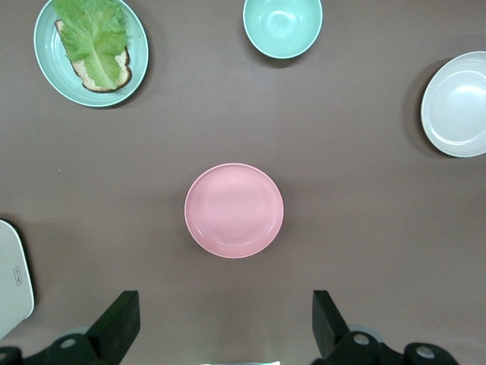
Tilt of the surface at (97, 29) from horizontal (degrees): 4 degrees
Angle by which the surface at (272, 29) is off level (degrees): 4 degrees
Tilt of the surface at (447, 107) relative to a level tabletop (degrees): 1 degree
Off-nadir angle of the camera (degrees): 11 degrees
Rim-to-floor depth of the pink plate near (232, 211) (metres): 0.020 metres
